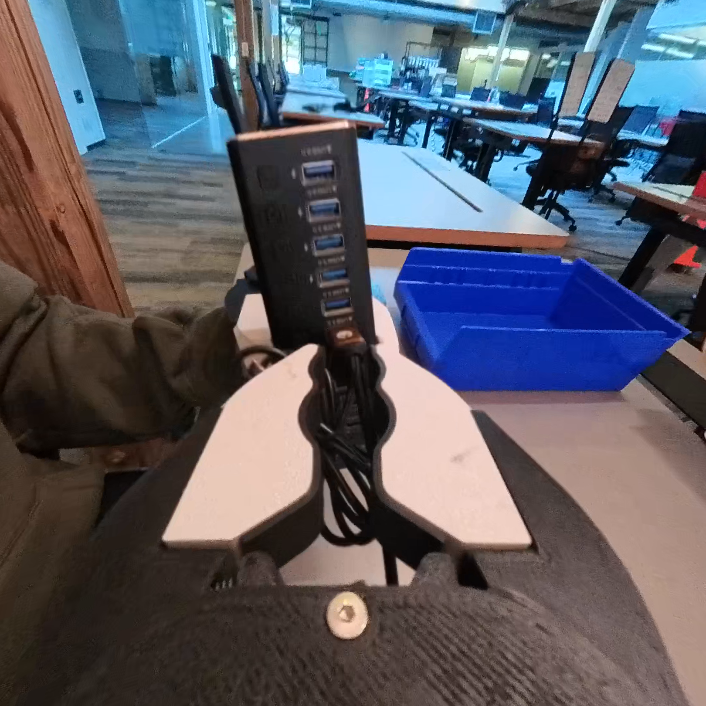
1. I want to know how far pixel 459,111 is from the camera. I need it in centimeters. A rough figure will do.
The camera is 424 centimeters from pixel 459,111.
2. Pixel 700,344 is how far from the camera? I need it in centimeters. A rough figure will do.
About 200 centimeters.
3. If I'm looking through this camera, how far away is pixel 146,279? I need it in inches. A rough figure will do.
Pixel 146,279 sits about 79 inches away.
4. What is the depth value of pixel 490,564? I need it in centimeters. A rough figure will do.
Estimated at 6 centimeters.
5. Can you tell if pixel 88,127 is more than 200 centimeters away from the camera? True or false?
true
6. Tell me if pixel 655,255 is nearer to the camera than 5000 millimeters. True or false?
true
